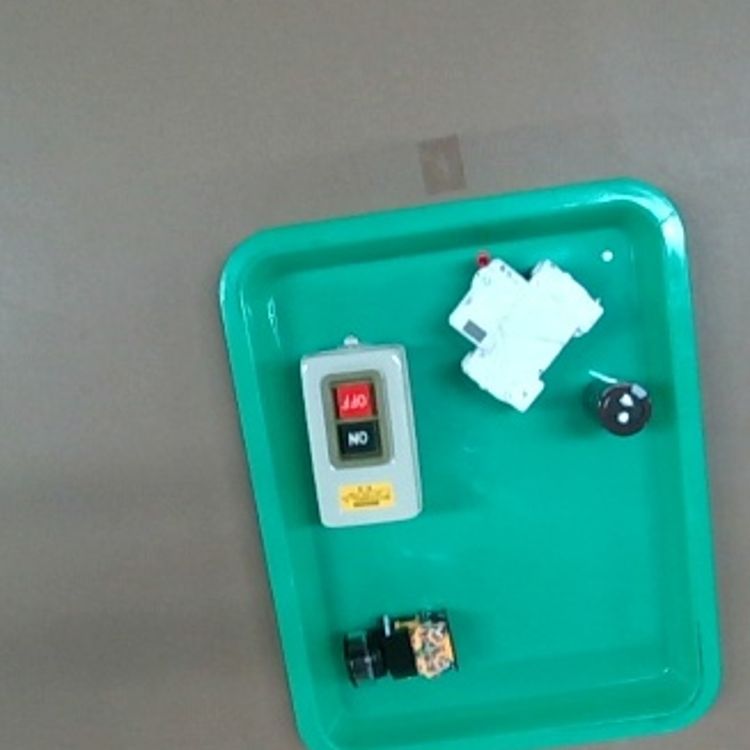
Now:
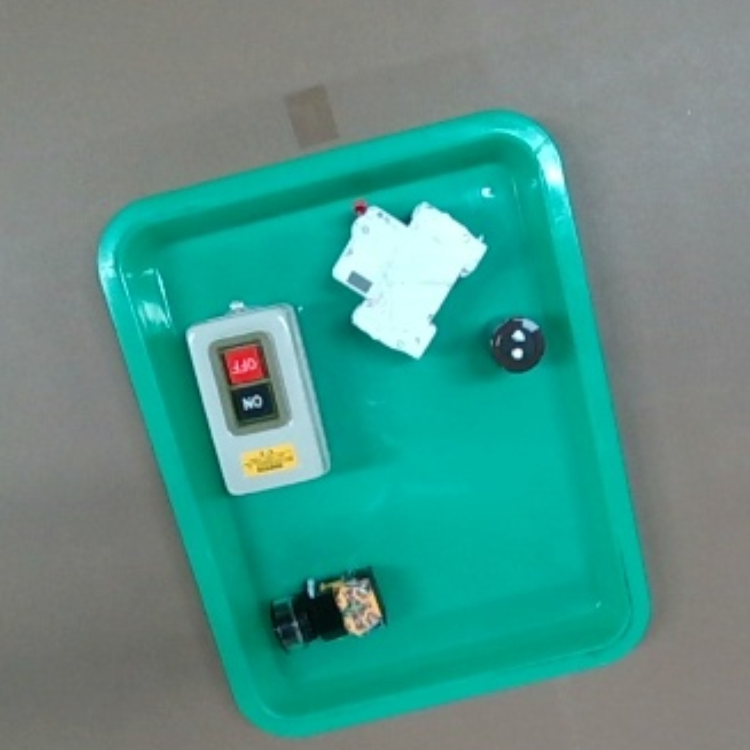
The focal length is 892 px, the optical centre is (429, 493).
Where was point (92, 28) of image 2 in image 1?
[241, 60]
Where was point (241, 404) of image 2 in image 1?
[347, 439]
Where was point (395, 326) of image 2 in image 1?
[504, 378]
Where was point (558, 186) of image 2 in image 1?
[679, 259]
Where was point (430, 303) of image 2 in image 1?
[541, 359]
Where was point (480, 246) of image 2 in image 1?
[597, 308]
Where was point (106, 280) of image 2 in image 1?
[225, 303]
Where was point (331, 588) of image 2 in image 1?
[406, 627]
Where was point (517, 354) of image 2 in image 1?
[623, 418]
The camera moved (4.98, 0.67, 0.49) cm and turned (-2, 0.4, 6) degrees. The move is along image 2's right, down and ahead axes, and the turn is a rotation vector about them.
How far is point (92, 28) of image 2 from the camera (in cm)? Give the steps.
Same point in image 1: (241, 60)
Lens distortion: small
Corrected for the turn = (241, 60) rotated by (2, -0.4, -6) degrees = (184, 43)
Disparity in x = 184 − 92 = 92 px
Pixels from centre = 184 − 429 = -245 px
Depth = (focal length × move right − pixels from centre × move ahead) ÷ disparity = (892 × 4.98 − (-245) × 0.49) ÷ 92 = (4442.16 − (-120.05)) ÷ 92 = 4562.21 ÷ 92 = 49.6 cm
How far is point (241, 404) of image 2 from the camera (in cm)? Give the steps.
Same point in image 1: (347, 439)
Lens distortion: small
Corrected for the turn = (347, 439) rotated by (2, -0.4, -6) degrees = (334, 417)
Disparity in x = 334 − 241 = 93 px
Pixels from centre = 334 − 429 = -95 px
Depth = (focal length × move right − pixels from centre × move ahead) ÷ disparity = (892 × 4.98 − (-95) × 0.49) ÷ 93 = (4442.16 − (-46.55)) ÷ 93 = 4488.71 ÷ 93 = 48.3 cm
